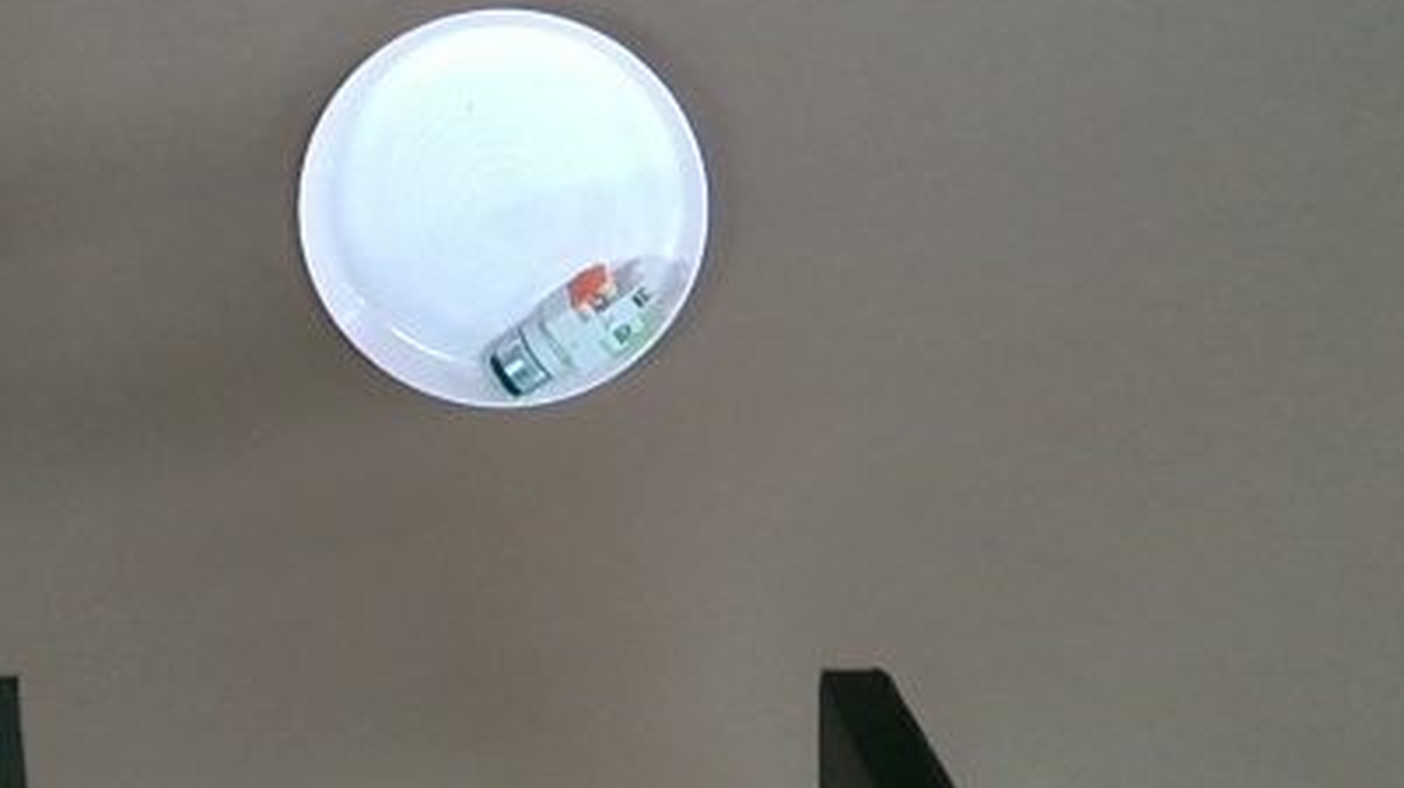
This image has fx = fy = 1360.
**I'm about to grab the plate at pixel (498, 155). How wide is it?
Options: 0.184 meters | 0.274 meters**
0.184 meters

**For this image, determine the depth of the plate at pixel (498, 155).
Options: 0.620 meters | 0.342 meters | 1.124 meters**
0.620 meters

